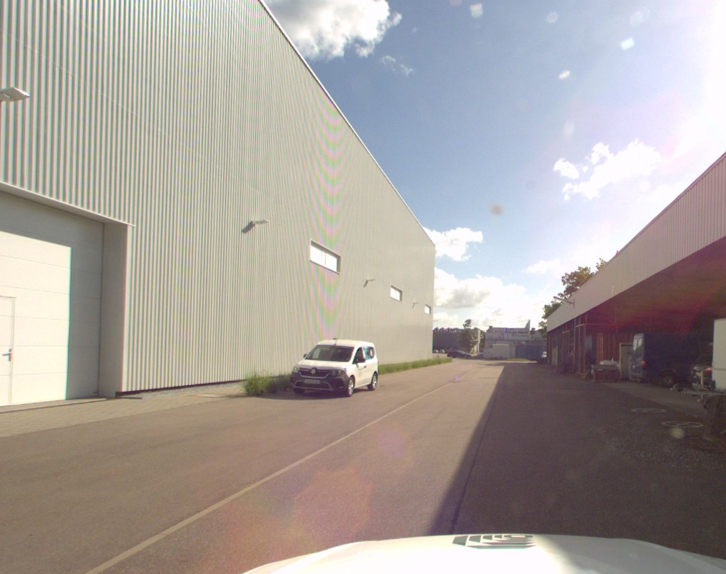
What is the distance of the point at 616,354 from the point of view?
25093 millimetres

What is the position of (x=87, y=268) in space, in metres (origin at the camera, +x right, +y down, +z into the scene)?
(-6.47, -0.32, 14.38)

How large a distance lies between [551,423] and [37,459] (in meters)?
8.30

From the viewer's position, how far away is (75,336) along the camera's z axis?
13.9 m

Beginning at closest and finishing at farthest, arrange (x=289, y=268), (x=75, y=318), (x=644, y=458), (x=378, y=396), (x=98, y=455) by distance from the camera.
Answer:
(x=644, y=458)
(x=98, y=455)
(x=75, y=318)
(x=378, y=396)
(x=289, y=268)

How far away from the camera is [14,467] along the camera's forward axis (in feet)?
23.2

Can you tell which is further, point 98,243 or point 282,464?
point 98,243

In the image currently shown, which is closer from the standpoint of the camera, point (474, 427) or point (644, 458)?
point (644, 458)

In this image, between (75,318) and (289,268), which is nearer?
(75,318)

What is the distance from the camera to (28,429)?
9601 mm

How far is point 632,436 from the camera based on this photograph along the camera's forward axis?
753 centimetres

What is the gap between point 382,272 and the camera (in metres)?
38.4

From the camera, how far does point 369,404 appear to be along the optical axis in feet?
45.5

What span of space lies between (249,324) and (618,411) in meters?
13.9

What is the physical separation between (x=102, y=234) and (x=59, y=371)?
140 inches

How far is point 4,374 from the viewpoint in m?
12.3

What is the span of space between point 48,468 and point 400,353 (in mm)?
37969

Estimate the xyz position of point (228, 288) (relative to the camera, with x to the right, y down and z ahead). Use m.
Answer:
(-4.36, 0.14, 18.91)

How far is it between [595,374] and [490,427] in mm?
15173

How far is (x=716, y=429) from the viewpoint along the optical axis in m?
6.62

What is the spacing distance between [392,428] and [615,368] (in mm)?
16345

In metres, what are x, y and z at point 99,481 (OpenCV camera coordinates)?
(-2.93, 2.25, 6.40)

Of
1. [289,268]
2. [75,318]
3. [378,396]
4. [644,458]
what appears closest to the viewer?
[644,458]
